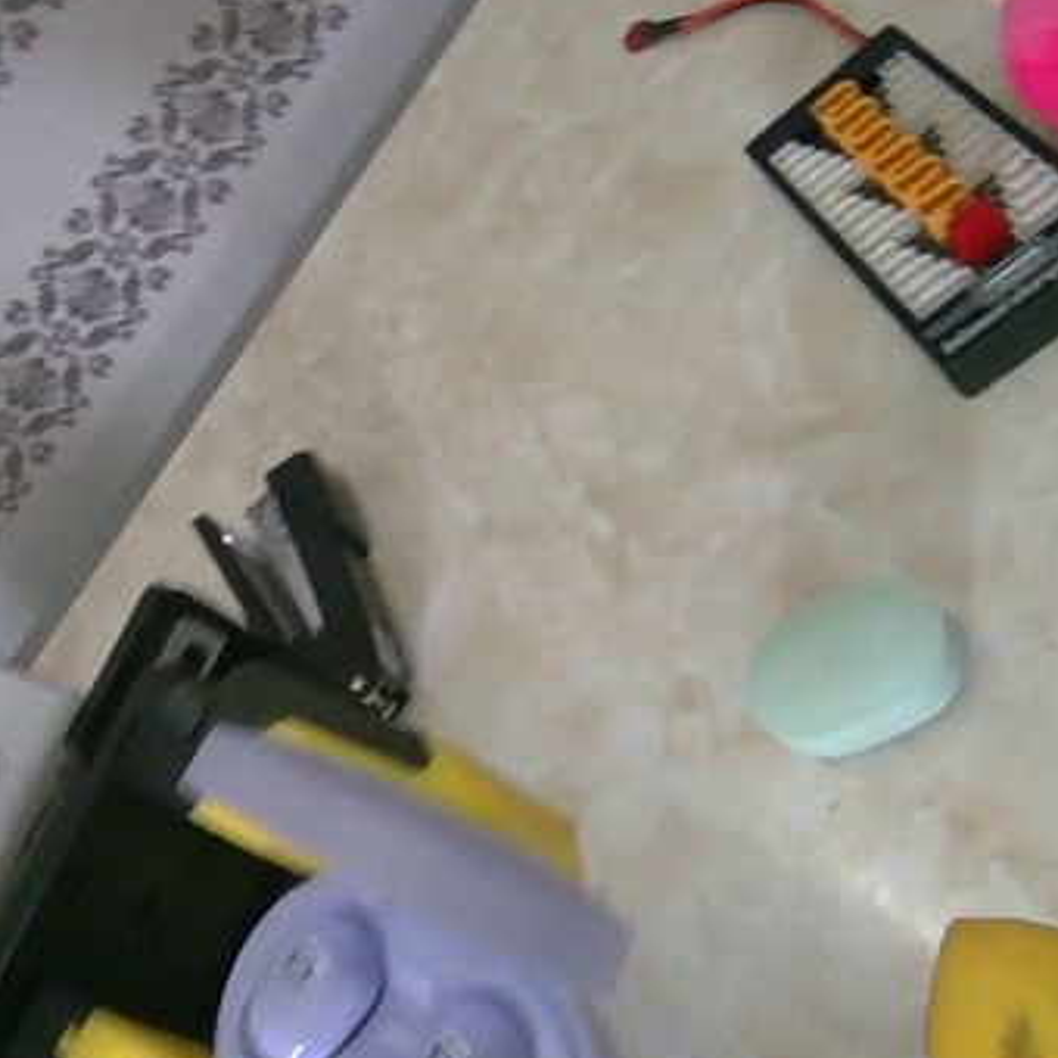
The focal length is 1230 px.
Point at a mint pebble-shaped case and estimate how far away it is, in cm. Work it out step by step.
Location: (854, 670)
Edge pixels: (756, 715), (960, 622)
Span in the image = √((960 - 756)² + (715 - 622)²) = 224 px
Real span ≈ 6.1 cm
Distance = focal length · real span / span in the image = 1230 · 6.1 / 224 = 33.5 cm
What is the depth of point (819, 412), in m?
0.412
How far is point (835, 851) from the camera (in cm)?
34.5
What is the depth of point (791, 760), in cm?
36.5
